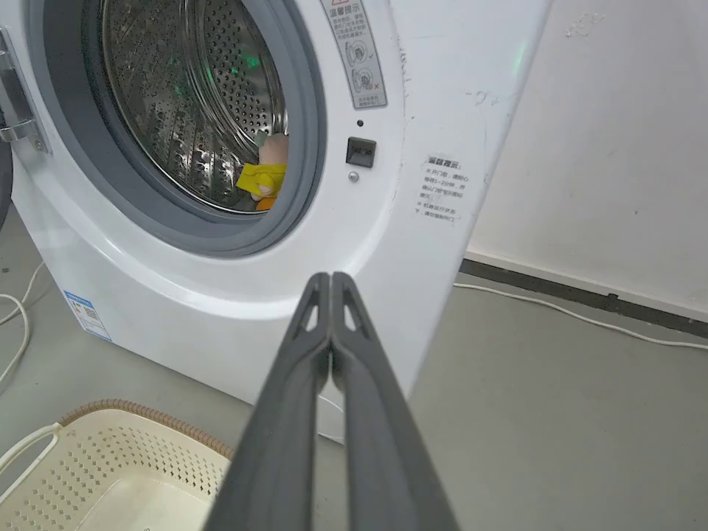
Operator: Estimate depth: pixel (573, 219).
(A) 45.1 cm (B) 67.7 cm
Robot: (B)
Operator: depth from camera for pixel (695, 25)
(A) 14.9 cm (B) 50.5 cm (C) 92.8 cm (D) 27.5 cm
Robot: (B)
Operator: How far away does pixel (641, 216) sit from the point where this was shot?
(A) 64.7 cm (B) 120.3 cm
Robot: (A)
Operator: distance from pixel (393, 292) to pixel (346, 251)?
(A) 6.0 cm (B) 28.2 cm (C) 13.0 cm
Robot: (A)
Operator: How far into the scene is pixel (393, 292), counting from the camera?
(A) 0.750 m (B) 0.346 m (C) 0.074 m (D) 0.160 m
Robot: (B)
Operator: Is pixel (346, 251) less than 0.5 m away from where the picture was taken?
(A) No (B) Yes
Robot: (B)
